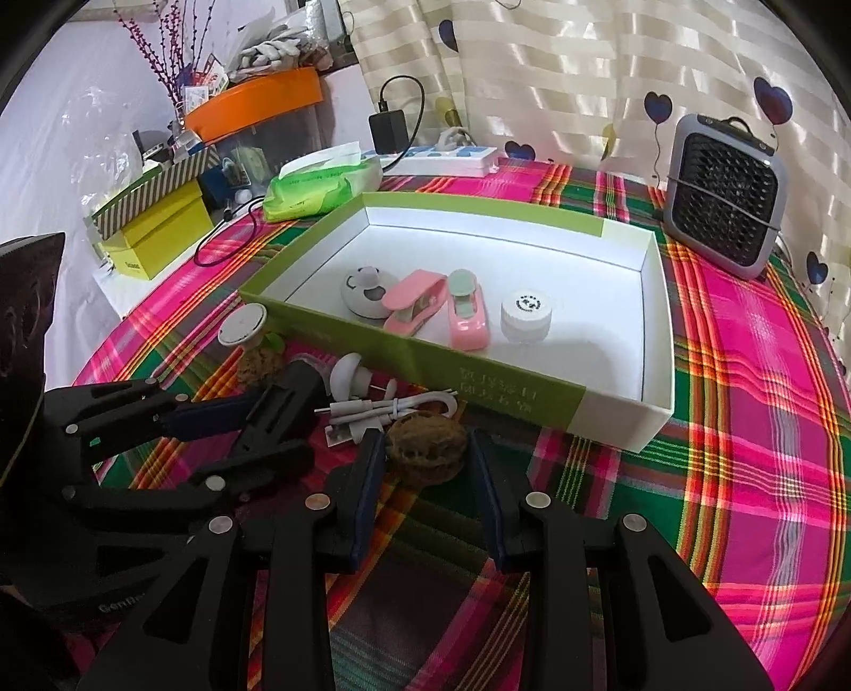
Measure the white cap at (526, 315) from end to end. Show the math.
Physical size: about 2.6 cm
Edges: (501, 315), (551, 315)
Size in pixels = 551 - 501 = 50 px
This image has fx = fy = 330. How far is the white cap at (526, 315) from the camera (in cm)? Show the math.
Distance from the camera = focal length * physical size / size in pixels = 330 * 2.6 / 50 = 17.2 cm
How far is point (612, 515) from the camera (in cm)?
10.5
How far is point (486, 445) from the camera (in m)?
0.106
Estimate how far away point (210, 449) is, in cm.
15.0
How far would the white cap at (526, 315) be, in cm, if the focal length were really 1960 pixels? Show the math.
Distance from the camera = focal length * physical size / size in pixels = 1960 * 2.6 / 50 = 101.9 cm
